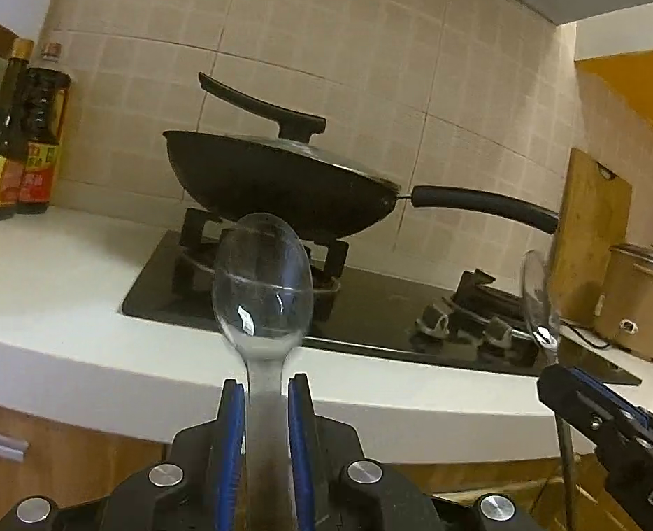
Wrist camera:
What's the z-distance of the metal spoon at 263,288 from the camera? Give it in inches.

Maybe 6.2 inches.

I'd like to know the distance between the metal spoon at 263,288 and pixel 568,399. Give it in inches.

~5.3 inches

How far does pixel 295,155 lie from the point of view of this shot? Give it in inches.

Its depth is about 16.6 inches.

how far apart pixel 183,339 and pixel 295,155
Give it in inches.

It's about 8.5 inches.

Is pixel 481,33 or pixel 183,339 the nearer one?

Pixel 183,339 is nearer the lens.

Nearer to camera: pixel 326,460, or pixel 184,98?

Pixel 326,460 is the nearer one.

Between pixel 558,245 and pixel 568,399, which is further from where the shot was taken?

Looks like pixel 558,245.

